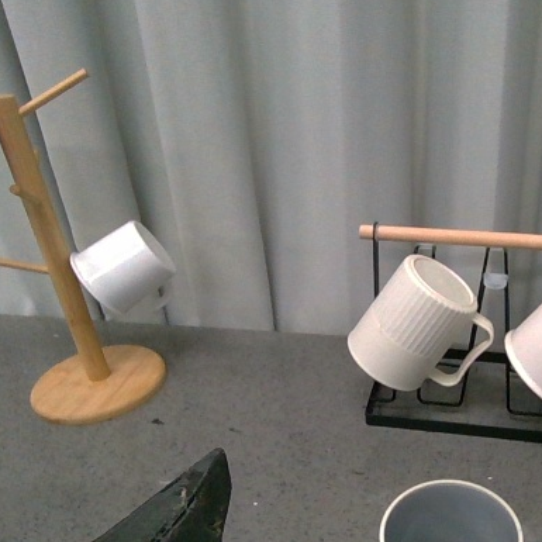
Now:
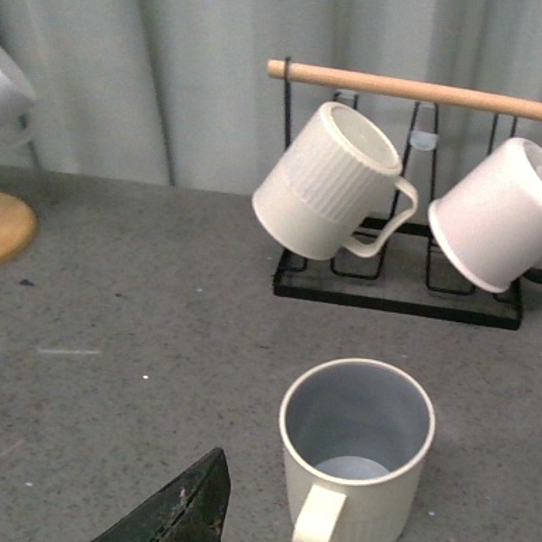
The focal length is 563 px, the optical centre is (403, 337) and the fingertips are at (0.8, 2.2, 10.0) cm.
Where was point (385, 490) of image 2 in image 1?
out of view
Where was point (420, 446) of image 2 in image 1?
out of view
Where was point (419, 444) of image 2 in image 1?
out of view
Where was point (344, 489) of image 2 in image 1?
out of view
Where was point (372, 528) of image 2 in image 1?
out of view
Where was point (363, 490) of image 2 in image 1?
out of view
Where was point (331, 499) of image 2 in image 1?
out of view
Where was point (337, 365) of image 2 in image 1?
[428, 486]
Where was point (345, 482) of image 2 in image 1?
out of view
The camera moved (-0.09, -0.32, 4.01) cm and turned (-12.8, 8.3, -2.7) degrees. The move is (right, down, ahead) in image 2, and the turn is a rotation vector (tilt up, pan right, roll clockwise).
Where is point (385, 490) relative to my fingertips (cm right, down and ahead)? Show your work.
In image 1: out of view, so can't triangulate
Estimated depth ~ 27.8 cm
Right of the camera = (x - centre x) * depth / focal length = (385 - 403) * 27.8 / 563 = -0.9 cm
Down from the camera = (y - centre y) * depth / focal length = (490 - 337) * 27.8 / 563 = 7.6 cm
Offset = (right, down, depth) - fingertips = (-0.9, 7.6, 27.8) - (0.8, 2.2, 10.0) = (-1.7, 5.4, 17.8) cm
If I closed now, would that point be between the fingertips? no
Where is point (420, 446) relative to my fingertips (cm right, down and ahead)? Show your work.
In image 1: out of view, so can't triangulate
Estimated depth ~ 31.2 cm
Right of the camera = (x - centre x) * depth / focal length = (420 - 403) * 31.2 / 563 = 0.9 cm
Down from the camera = (y - centre y) * depth / focal length = (446 - 337) * 31.2 / 563 = 6.0 cm
Offset = (right, down, depth) - fingertips = (0.9, 6.0, 31.2) - (0.8, 2.2, 10.0) = (0.1, 3.8, 21.2) cm
If I closed now, would that point be between the fingertips? no
